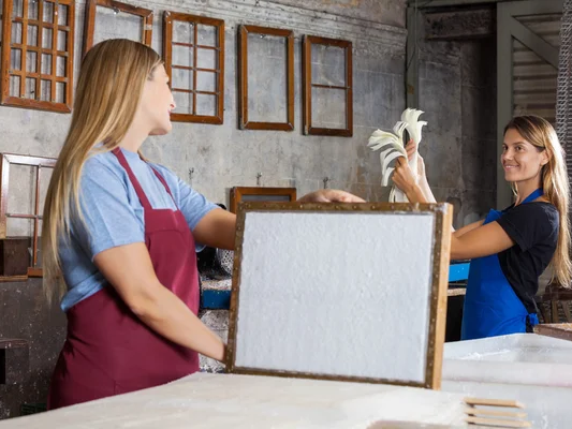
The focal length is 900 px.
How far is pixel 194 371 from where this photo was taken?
2160mm

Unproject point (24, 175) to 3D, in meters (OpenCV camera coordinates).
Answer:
(-2.12, -0.32, 7.29)

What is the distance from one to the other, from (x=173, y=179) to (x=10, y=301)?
521cm

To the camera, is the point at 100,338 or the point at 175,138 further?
the point at 175,138

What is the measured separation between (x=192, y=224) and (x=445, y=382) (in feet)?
2.49

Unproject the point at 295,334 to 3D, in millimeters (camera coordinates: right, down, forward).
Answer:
(20, 244, 1847)

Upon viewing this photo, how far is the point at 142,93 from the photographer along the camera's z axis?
2.09m

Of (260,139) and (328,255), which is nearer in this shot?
(328,255)

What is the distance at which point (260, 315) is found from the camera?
1.89 m

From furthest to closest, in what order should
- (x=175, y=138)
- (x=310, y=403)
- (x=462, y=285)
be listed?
(x=175, y=138) → (x=462, y=285) → (x=310, y=403)

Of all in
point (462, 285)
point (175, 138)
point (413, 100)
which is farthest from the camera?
point (413, 100)

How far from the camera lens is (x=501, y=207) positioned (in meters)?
9.95

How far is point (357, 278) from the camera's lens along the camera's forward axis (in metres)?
1.84

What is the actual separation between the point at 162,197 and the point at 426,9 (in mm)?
8785

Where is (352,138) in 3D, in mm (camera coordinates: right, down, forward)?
(719, -818, 9776)

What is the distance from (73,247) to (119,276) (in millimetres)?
188

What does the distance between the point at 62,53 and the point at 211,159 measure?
185 cm

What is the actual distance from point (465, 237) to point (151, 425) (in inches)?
74.8

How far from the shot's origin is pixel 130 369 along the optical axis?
6.59 feet

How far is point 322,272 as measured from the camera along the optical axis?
1865mm

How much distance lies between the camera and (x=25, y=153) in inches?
289

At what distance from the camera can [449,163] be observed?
1060 centimetres

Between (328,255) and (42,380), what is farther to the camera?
(42,380)
